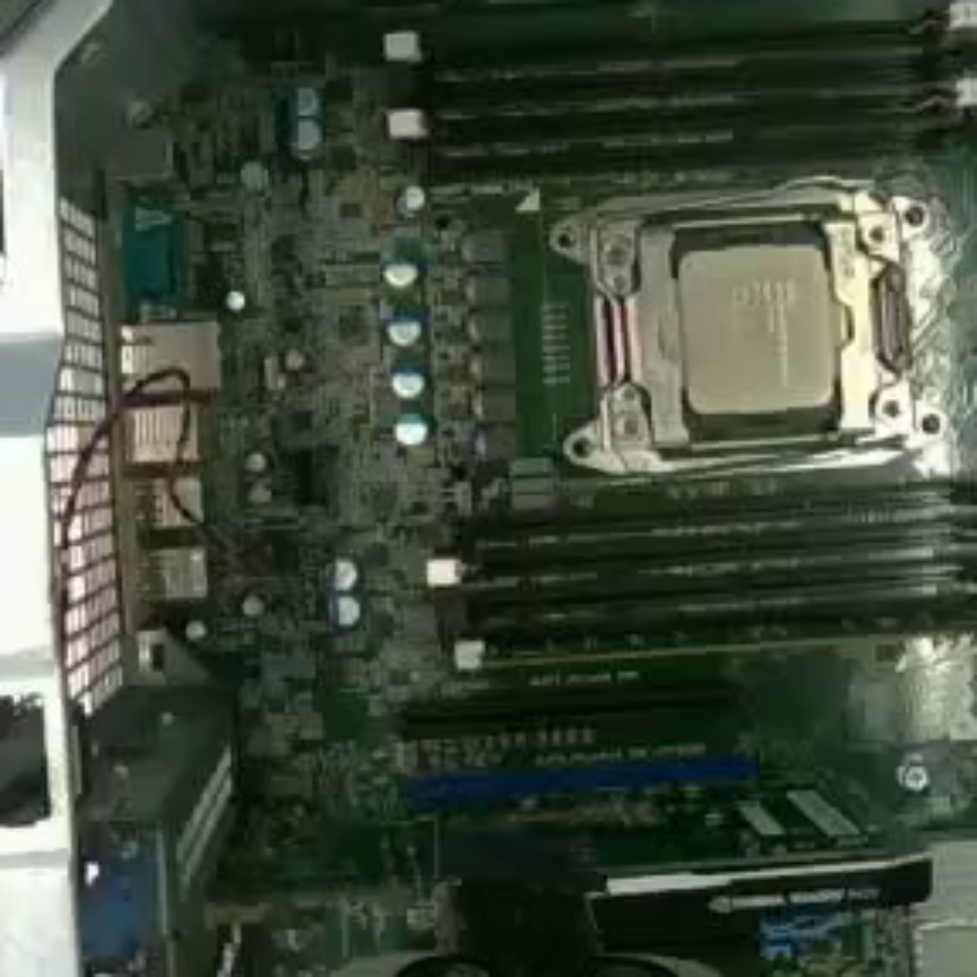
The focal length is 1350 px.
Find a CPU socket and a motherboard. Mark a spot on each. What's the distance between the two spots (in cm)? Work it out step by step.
CPU socket: pixel (754, 310), depth ≈ 35.3 cm
Motherboard: pixel (700, 486), depth ≈ 35.7 cm
Offset across the image ≈ 4.8 cm
Depth offset = 35.7 − 35.3 = 0.4 cm
Distance = √(offset across the image² + depth offset²) = √(4.8² + 0.4²) = 4.8 cm
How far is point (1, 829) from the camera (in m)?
0.203
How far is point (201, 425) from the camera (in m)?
0.338
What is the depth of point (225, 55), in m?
0.360
